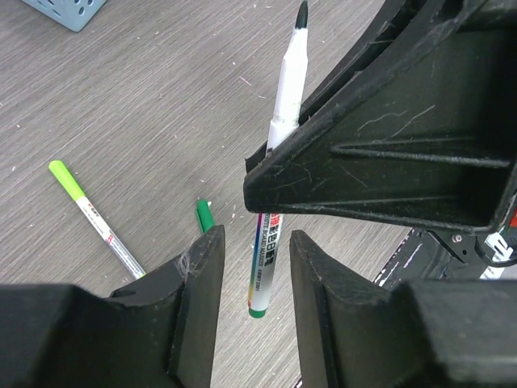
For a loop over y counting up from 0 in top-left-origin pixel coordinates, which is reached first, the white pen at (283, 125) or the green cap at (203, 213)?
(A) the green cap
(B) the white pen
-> B
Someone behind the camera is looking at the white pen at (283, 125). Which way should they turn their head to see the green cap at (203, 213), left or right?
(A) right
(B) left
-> B
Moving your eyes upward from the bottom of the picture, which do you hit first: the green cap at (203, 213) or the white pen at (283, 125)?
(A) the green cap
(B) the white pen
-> A
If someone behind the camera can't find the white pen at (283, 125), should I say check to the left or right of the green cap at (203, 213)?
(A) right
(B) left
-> A
